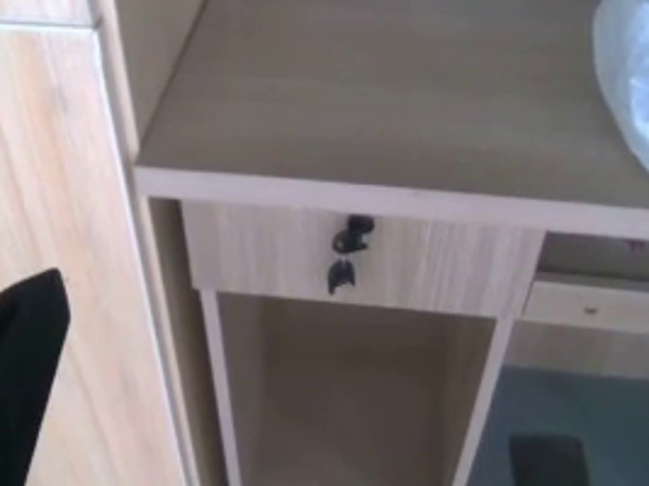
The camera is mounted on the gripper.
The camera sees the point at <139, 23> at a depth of 564 mm.
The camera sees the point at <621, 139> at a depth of 608 mm.
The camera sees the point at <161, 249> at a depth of 636 mm.
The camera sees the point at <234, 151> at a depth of 586 mm.
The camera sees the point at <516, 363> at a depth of 1204 mm.
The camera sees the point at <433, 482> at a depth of 958 mm.
